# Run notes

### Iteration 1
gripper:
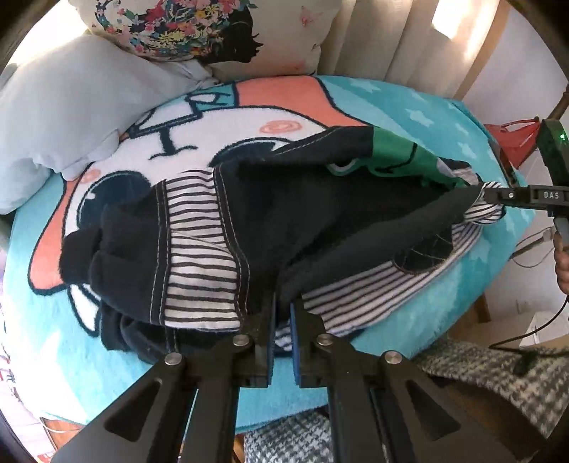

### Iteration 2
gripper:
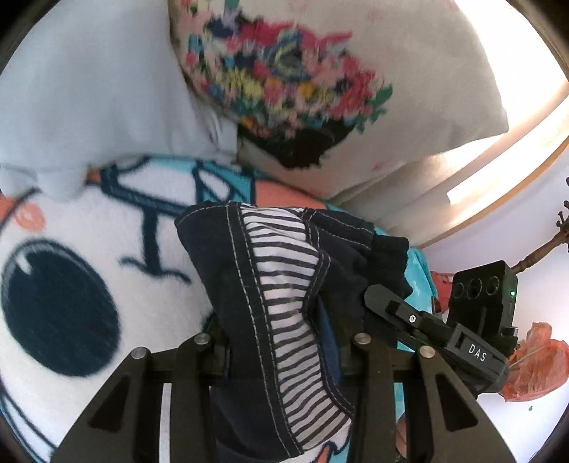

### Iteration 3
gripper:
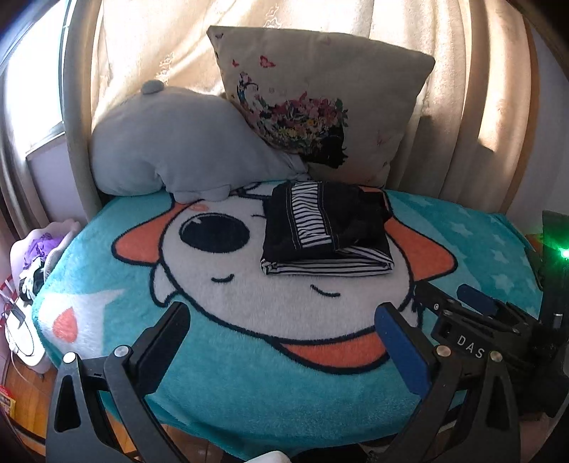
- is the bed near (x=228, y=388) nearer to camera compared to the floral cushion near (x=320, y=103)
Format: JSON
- {"answer": true}
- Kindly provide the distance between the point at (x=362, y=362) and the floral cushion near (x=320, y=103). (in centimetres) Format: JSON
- {"answer_cm": 34.4}
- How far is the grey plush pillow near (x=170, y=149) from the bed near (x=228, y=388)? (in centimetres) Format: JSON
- {"answer_cm": 35.1}
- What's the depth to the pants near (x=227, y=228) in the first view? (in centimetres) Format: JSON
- {"answer_cm": 13.5}
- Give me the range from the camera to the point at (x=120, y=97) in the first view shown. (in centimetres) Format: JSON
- {"answer_cm": 17.0}
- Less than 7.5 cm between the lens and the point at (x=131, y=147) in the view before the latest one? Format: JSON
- {"answer": false}
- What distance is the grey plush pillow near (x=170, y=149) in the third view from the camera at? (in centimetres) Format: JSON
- {"answer_cm": 31.2}
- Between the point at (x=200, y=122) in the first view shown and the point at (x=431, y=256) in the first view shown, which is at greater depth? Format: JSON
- {"answer": "point at (x=200, y=122) in the first view shown"}
